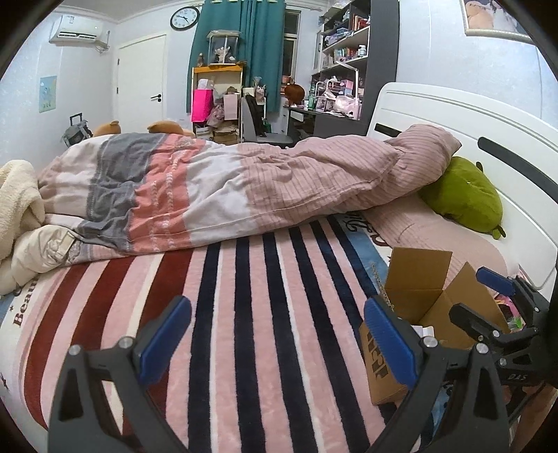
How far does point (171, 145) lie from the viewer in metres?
0.57

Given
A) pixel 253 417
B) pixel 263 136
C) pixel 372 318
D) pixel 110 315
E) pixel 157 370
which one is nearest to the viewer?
pixel 157 370

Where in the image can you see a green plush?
[464, 194]

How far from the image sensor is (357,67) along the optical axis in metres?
1.20

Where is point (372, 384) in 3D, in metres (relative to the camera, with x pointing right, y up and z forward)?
(0.141, -0.221, 0.237)

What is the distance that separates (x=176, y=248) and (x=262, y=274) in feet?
0.70

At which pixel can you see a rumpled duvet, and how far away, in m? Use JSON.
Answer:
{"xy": [223, 188], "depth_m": 0.493}

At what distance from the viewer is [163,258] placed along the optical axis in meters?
0.44

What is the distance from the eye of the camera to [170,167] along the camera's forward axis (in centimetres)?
51.8

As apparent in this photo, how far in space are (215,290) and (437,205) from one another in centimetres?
70.7

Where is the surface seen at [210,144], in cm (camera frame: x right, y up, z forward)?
(-23.4, 31.4, 66.4)

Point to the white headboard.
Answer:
(453,118)

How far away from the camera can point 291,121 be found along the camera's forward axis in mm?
2140

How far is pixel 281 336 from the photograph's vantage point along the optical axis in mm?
324

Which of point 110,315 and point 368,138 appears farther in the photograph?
point 368,138

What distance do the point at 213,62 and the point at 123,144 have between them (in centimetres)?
226.9

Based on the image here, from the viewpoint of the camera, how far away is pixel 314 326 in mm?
343

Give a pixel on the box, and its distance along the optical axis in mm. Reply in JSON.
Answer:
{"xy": [418, 285], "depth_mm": 282}

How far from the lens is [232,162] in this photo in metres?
0.55

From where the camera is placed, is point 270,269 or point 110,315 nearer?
point 110,315

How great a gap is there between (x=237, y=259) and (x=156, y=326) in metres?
0.40
